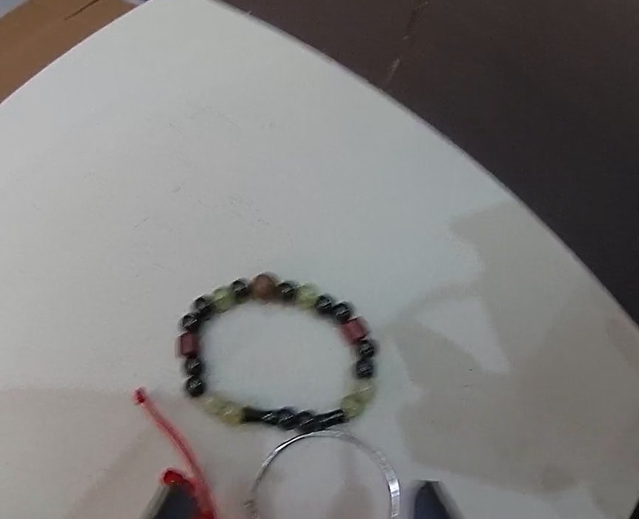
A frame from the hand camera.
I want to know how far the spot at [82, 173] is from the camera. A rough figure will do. 0.18 meters.
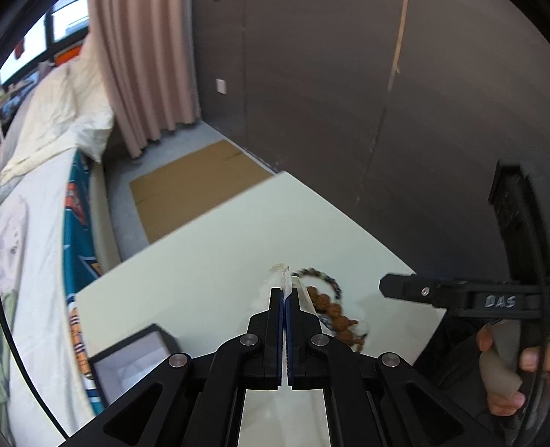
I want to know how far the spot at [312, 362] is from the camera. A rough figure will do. 0.07 meters.
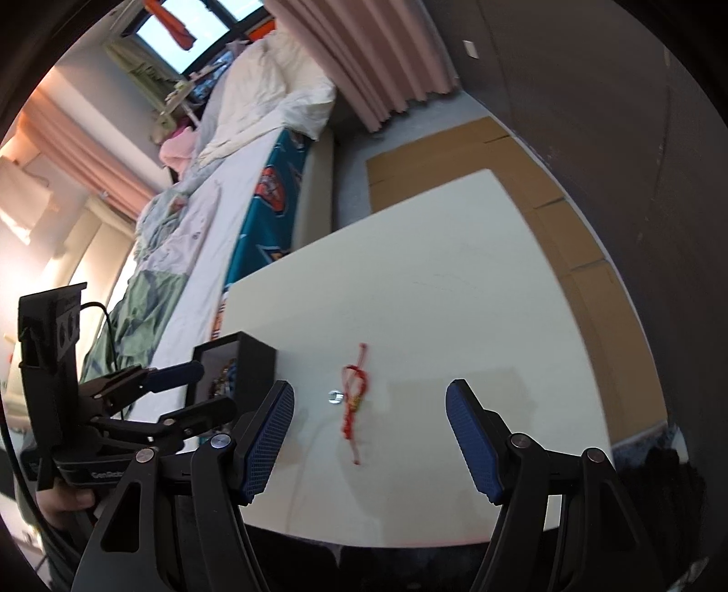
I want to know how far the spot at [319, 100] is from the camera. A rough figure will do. 0.97 meters.
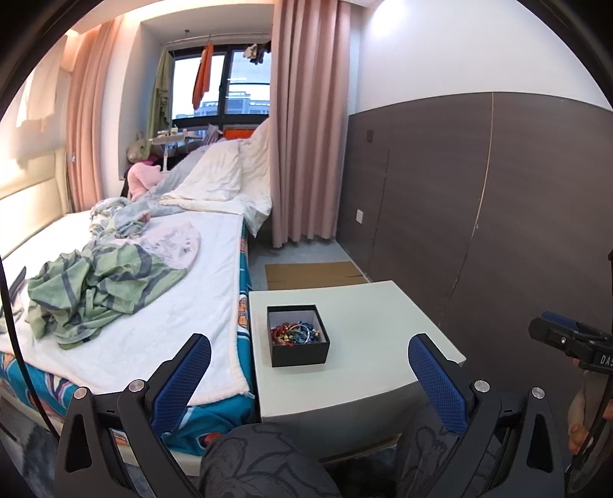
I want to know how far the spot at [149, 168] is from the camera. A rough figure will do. 1.51 meters.
